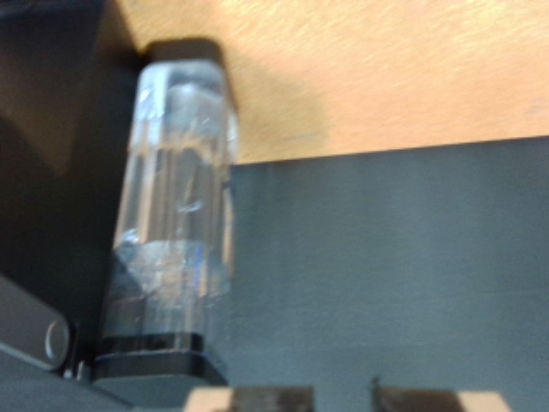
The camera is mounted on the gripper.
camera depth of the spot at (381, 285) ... 0.575 meters
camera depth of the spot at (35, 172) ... 0.308 meters
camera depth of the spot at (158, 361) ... 0.347 meters
